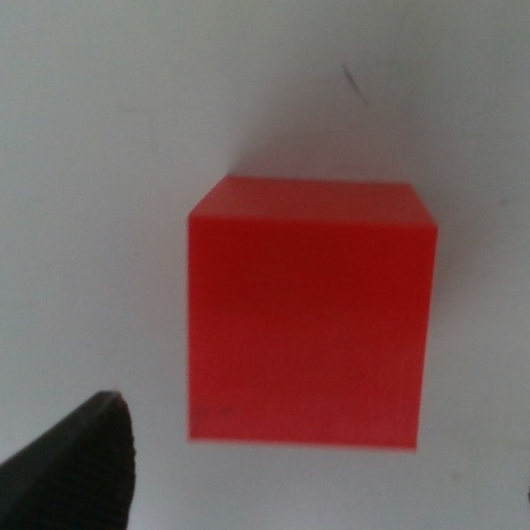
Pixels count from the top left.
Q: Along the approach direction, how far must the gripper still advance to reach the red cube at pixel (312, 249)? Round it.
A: 3 centimeters ahead.
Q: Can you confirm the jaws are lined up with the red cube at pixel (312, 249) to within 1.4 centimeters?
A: No
